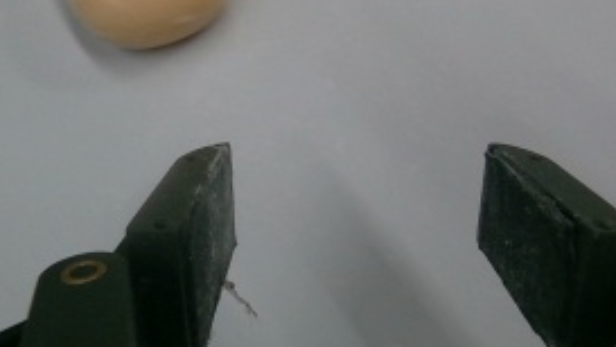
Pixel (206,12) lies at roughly 168 millimetres from the camera.
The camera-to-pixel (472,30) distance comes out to 176 millimetres.
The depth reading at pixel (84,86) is 168 millimetres.
